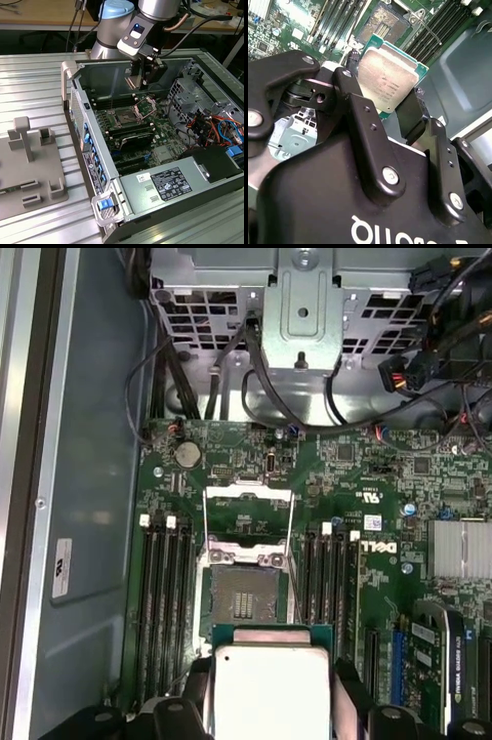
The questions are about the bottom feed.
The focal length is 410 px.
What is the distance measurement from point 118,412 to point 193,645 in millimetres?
181

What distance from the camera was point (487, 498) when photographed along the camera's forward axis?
31.4 centimetres

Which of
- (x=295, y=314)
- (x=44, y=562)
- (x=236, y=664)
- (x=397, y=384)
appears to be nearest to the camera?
(x=236, y=664)

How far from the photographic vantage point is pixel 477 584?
30.7cm

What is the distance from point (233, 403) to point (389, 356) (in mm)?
132

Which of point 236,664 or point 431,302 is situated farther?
point 431,302

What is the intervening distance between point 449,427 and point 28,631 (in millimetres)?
309

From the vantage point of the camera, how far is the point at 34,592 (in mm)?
166

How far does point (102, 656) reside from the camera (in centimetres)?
27.5

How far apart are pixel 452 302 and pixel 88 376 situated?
0.731 feet

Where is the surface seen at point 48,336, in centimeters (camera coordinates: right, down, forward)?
(-8.9, -7.1, 17.9)

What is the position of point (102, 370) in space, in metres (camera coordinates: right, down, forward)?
(-0.086, -0.074, 0.240)

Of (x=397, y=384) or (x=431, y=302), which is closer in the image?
(x=431, y=302)

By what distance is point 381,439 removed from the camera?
30.4 centimetres

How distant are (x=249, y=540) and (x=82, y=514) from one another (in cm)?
13.2

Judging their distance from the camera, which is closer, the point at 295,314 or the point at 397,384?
the point at 295,314

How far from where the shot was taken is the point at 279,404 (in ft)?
0.906

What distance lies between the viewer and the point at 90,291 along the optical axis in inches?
8.19

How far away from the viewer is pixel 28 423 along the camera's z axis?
174mm

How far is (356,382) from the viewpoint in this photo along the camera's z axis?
13.44 inches

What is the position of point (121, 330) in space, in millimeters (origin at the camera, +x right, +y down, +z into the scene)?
(-84, -110, 271)

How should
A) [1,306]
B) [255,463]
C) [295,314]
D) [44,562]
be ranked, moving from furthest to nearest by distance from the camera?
[1,306], [255,463], [295,314], [44,562]

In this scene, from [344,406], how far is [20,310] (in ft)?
1.007
